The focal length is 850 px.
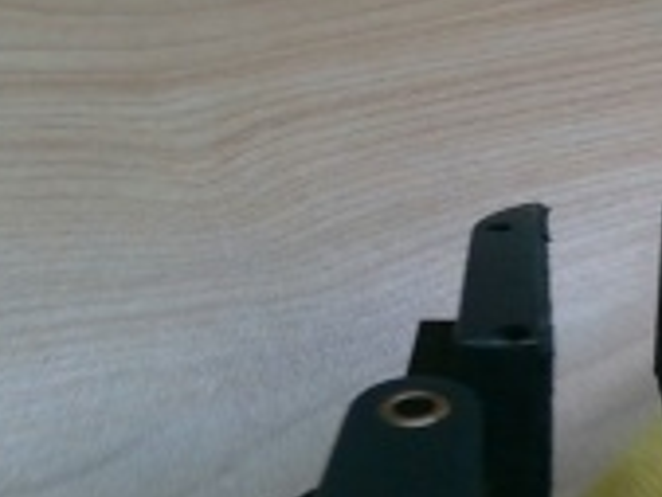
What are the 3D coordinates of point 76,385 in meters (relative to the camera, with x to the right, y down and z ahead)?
(-0.036, 0.020, 0.136)

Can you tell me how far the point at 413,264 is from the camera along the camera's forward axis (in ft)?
0.494

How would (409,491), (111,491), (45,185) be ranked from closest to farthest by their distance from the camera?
(409,491) < (111,491) < (45,185)

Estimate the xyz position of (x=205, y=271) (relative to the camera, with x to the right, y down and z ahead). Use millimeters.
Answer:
(-19, 4, 147)

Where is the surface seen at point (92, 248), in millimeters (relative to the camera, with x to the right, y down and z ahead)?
(-37, 0, 147)

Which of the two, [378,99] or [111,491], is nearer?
[111,491]

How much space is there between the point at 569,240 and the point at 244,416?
67mm

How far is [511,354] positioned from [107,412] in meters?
0.078

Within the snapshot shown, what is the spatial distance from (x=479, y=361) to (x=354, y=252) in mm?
77

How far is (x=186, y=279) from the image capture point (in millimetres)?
146

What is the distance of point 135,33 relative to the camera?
0.170 m

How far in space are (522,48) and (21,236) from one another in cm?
10.3

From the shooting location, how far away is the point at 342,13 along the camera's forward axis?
0.178 meters

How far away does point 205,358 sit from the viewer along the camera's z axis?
0.139 metres

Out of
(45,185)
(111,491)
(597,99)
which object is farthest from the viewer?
(597,99)

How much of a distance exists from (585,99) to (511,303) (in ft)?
0.350

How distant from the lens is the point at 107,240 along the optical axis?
0.148m

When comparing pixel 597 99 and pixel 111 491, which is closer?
pixel 111 491

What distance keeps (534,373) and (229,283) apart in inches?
3.12

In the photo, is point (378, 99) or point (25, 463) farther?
point (378, 99)

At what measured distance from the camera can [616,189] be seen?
0.534 feet

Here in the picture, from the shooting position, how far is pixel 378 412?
0.231 feet

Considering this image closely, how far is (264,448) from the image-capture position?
133 millimetres
